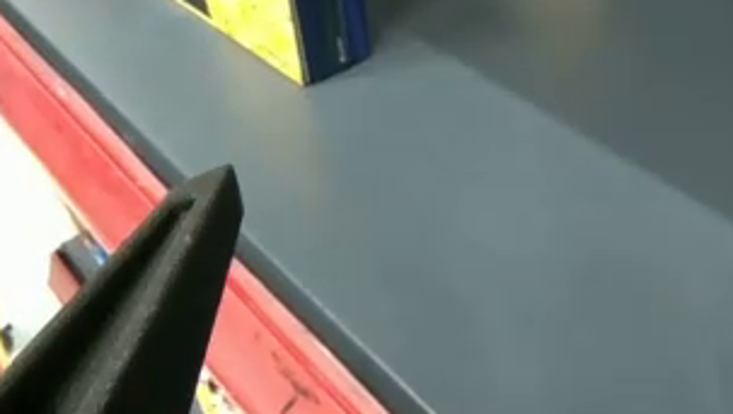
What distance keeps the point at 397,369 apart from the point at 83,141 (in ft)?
0.618

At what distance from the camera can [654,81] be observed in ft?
1.075

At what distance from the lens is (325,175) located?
30.6 centimetres

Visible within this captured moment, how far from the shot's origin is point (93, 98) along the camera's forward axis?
14.41 inches

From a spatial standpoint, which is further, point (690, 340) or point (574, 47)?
point (574, 47)

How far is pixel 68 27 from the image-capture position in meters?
0.400

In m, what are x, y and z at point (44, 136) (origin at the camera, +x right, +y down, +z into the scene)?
(-0.143, -0.031, 0.387)

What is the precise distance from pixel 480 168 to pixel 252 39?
0.425ft

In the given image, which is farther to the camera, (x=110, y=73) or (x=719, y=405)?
(x=110, y=73)

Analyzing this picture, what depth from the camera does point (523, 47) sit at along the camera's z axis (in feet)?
1.165

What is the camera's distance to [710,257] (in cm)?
25.5

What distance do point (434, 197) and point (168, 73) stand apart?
0.143 metres

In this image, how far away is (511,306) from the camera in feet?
0.824

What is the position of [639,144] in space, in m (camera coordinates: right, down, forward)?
(0.108, -0.025, 0.300)

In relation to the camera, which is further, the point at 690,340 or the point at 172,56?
the point at 172,56

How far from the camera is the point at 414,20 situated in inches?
14.86

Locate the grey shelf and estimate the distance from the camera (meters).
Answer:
(521,100), 0.326 meters

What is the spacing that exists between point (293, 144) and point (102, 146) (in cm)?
8.1
